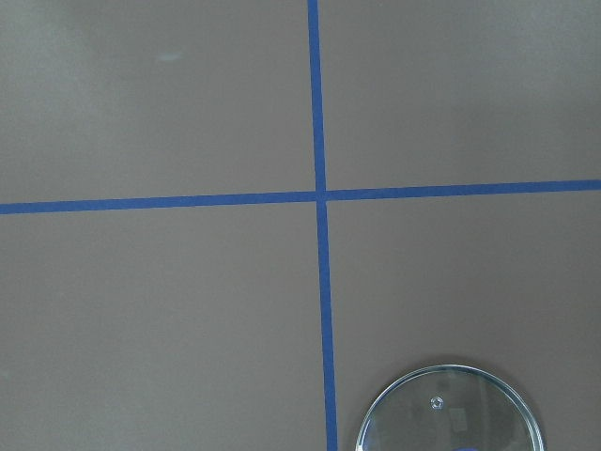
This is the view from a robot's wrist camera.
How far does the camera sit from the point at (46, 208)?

427 mm

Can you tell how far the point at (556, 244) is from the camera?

420 mm

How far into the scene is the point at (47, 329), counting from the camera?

420 mm

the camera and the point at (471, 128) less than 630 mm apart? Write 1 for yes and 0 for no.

1

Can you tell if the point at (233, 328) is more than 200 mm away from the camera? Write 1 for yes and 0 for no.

1

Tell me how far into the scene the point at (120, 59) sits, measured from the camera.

436 mm

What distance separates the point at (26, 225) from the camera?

426 mm

